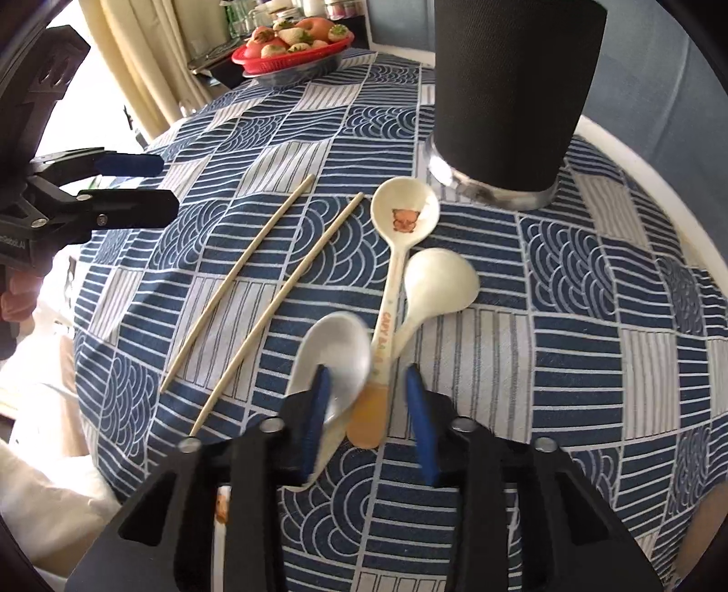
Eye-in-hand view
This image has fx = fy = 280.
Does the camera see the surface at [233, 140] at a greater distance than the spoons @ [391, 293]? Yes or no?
Yes
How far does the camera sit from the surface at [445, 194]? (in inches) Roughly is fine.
7
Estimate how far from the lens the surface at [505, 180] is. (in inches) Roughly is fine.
6
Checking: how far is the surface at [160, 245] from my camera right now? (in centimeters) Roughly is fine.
20
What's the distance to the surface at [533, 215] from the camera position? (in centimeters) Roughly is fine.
17
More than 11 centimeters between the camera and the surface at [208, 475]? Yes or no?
No
